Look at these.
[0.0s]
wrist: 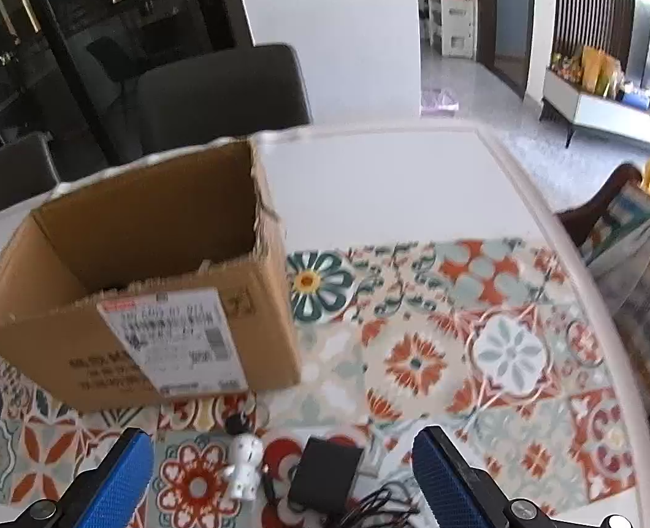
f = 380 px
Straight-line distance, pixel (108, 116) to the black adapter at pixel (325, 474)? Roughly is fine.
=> 69 inches
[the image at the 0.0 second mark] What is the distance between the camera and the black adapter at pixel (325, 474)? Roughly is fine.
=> 9 inches
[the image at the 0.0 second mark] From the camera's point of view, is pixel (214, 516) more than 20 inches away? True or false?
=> False
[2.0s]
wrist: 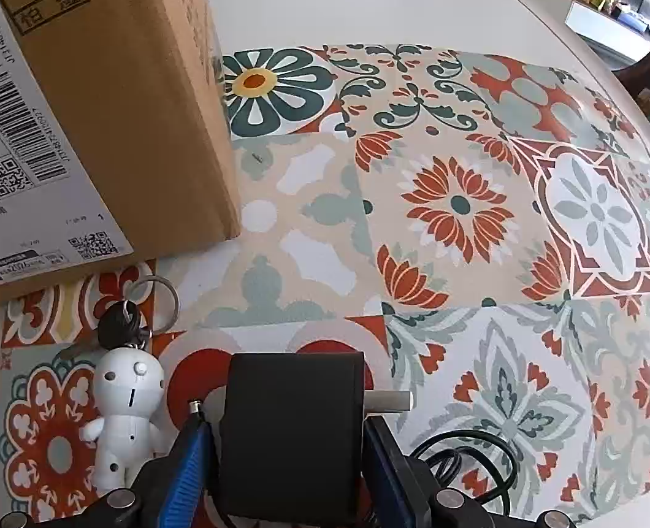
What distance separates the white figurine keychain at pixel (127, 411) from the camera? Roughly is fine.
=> 4 inches
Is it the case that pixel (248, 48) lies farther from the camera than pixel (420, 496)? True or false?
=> True
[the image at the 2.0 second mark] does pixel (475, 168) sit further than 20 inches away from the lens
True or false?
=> False
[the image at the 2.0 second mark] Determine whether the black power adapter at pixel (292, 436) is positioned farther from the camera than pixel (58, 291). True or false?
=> False
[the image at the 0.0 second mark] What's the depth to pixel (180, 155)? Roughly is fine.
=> 11 inches
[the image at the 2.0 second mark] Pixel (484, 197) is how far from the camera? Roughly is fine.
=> 7 inches
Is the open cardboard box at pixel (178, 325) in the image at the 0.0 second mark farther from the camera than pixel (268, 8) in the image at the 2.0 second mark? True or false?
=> False
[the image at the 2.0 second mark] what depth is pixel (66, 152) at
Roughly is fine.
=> 3 inches
